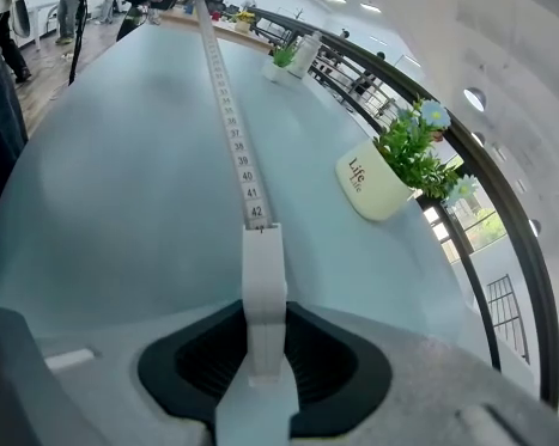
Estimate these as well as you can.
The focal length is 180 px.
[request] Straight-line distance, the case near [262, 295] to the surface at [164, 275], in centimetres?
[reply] about 7 centimetres
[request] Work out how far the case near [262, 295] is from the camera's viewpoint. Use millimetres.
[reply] about 96 millimetres
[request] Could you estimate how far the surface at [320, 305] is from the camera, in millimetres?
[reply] about 156 millimetres
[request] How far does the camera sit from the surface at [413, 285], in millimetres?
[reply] about 251 millimetres
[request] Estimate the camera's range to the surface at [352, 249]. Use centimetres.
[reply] about 22 centimetres
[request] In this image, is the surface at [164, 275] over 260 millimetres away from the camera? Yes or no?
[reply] no
